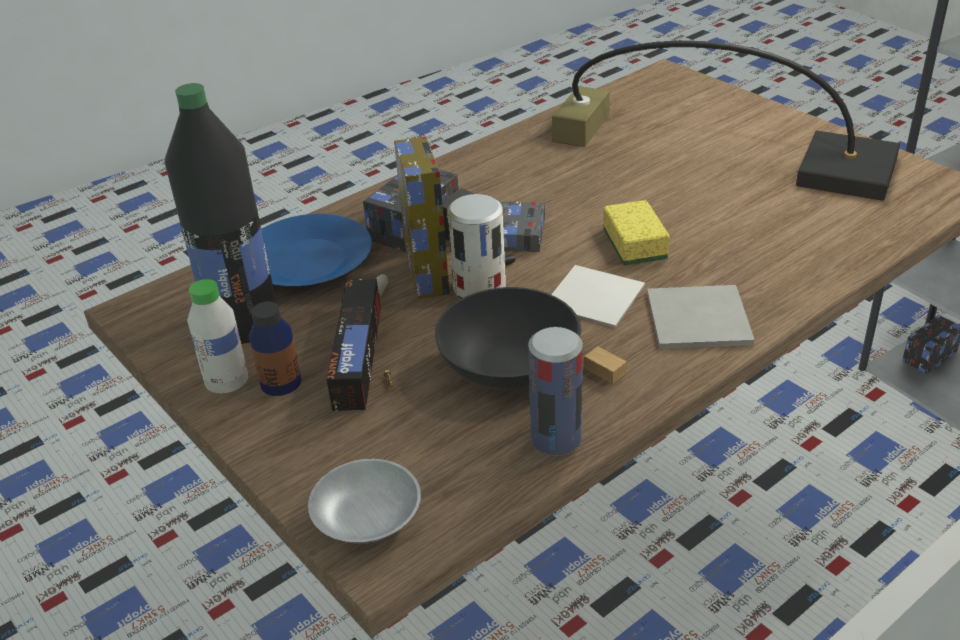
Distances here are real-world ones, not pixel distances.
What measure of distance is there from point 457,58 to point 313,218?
2.634 m

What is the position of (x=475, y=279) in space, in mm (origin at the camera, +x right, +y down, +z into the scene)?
(-5, -49, 1293)

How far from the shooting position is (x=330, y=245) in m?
1.434

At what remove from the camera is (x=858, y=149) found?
1.526 m

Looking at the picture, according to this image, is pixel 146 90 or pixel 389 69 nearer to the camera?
pixel 146 90

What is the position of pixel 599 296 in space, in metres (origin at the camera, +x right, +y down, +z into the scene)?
(0.148, -0.029, 1.311)

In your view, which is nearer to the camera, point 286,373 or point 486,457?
point 486,457

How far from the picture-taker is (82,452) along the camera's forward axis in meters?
2.391

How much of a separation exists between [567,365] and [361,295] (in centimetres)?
33.7

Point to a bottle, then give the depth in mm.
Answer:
(218, 207), 1164 mm

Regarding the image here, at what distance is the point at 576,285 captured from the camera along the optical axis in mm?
1332

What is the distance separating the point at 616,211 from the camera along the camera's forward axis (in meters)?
1.406

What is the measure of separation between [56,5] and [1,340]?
1.017 m

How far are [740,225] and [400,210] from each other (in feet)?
1.500

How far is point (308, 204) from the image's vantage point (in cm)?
321.1

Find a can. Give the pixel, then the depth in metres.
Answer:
[555,390], 1.041 metres

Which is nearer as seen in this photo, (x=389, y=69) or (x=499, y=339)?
(x=499, y=339)

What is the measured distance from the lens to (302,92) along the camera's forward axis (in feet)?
12.008

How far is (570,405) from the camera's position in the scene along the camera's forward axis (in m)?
1.058
